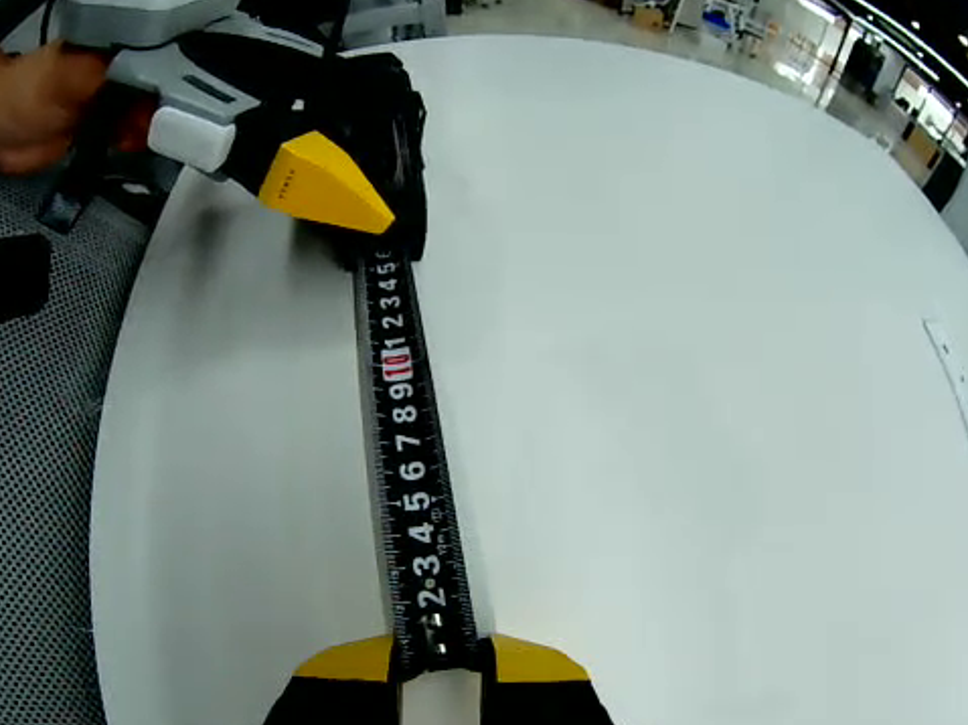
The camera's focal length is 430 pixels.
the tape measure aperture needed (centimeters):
2.2
